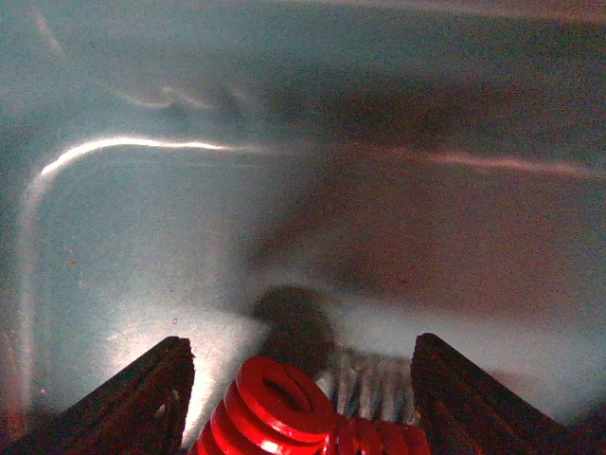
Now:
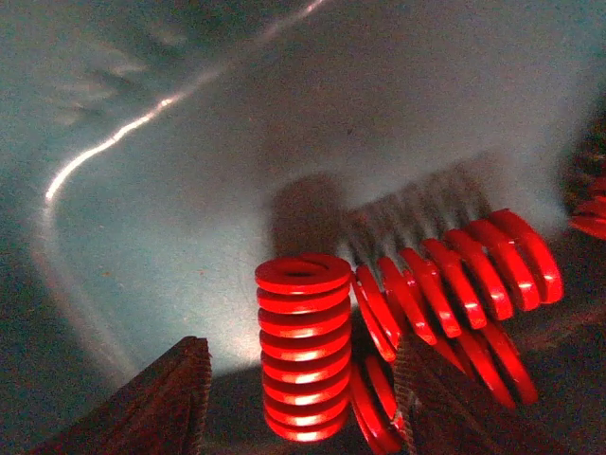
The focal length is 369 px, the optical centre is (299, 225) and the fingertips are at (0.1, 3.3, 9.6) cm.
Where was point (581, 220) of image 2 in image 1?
out of view
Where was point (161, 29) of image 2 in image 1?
[310, 97]
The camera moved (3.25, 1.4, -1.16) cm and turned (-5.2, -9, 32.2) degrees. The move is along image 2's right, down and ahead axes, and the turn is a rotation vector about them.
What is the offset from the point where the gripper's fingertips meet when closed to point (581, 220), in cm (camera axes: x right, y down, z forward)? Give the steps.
In image 1: out of view, so can't triangulate
Depth ≈ 10.7 cm
Right of the camera = (x − centre x) × depth / focal length = (581 − 299) × 10.7 / 369 = 8.2 cm
Down from the camera = (y − centre y) × depth / focal length = (220 − 225) × 10.7 / 369 = -0.1 cm
Offset = (right, down, depth) − fingertips = (8.2, -0.1, 10.7) − (0.1, 3.3, 9.6) = (8.1, -3.4, 1.1) cm
Would the fingertips close on that exact spot? no
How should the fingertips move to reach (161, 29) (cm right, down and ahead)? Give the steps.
In image 1: (310, 97)
Lens distortion: small
Without the rotation = (310, 97) rotated by (5.2, 9, -32.2) degrees = (284, 58)
Shift in x = 284 − 161 = 123 px
Pixels from centre = 284 − 299 = -15 px
Depth = (focal length × move right − pixels from centre × move ahead) / shift = (369 × 3.25 − (-15) × (-1.16)) / 123 = (1199.25 − 17.4) / 123 = 1181.85 / 123 = 9.6 cm
Right of the camera = (x − centre x) × depth / focal length = (161 − 299) × 9.6 / 369 = -3.6 cm
Down from the camera = (y − centre y) × depth / focal length = (29 − 225) × 9.6 / 369 = -5.1 cm
Offset = (right, down, depth) − fingertips = (-3.6, -5.1, 9.6) − (0.1, 3.3, 9.6) = (-3.7, -8.4, 0.0) cm
Would the fingertips close on that exact spot? no
